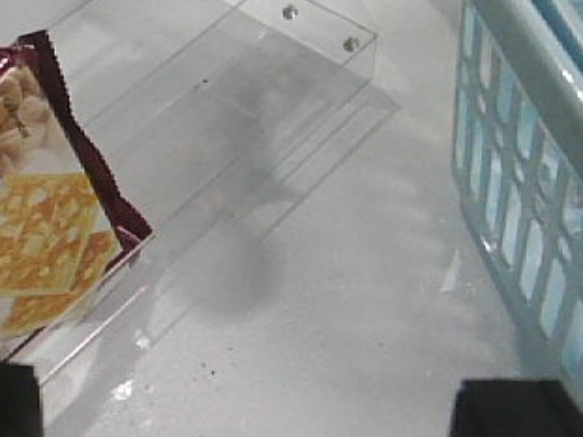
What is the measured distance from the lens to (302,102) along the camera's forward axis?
0.512 m

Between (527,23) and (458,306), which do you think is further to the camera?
(458,306)

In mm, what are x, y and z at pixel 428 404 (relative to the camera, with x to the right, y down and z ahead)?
(59, 80, 401)

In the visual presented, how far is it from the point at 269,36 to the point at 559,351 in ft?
0.860

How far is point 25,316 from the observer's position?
38.8 centimetres

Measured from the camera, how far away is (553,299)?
368 millimetres

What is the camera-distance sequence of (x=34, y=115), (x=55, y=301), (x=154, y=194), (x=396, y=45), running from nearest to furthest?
(x=34, y=115), (x=55, y=301), (x=154, y=194), (x=396, y=45)

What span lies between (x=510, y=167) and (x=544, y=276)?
0.149 feet

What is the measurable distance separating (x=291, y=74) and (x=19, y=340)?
0.737 feet

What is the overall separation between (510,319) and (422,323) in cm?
4.0

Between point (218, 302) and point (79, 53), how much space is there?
19.6 centimetres

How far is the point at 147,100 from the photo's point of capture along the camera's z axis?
0.515 metres

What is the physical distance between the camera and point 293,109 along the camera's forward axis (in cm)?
51.0

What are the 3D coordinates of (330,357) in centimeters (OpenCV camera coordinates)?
(1.8, 6.3, 41.5)

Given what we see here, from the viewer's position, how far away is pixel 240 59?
21.06 inches

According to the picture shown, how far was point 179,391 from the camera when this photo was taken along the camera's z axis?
40.6 cm

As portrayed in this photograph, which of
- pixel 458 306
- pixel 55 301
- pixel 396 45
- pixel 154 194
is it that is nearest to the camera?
pixel 55 301

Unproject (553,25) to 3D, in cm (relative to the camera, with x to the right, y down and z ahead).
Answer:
(7.7, -5.7, 27.6)

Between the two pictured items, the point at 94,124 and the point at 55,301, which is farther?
the point at 94,124

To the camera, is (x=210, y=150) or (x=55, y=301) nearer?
(x=55, y=301)

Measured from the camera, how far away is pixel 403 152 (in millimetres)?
489

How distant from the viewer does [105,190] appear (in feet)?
1.341

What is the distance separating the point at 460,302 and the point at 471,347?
2.4 centimetres
